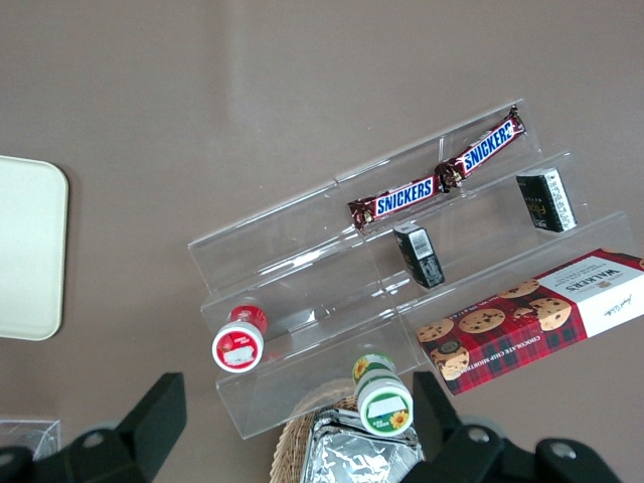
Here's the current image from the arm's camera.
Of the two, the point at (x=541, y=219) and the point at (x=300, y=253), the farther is the point at (x=300, y=253).
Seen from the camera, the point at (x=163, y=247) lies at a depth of 56.5 centimetres.
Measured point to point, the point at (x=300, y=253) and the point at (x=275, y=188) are 9.8 centimetres apart.
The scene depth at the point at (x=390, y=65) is 55.1 centimetres.
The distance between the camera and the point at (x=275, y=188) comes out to 56.2 centimetres.
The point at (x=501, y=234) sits 59.1 centimetres from the camera.
